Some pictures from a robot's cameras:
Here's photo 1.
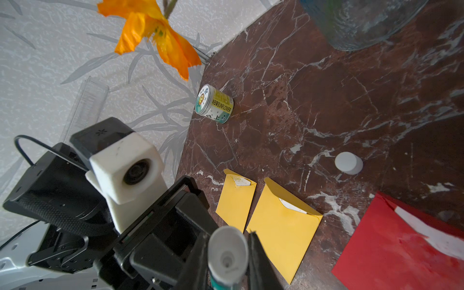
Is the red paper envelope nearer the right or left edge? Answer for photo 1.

right

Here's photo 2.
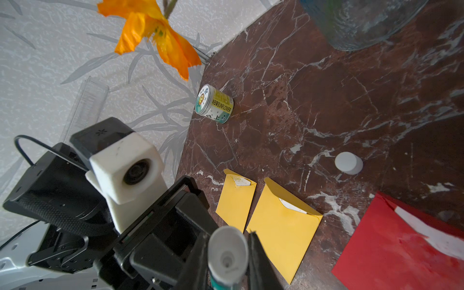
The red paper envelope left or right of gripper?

right

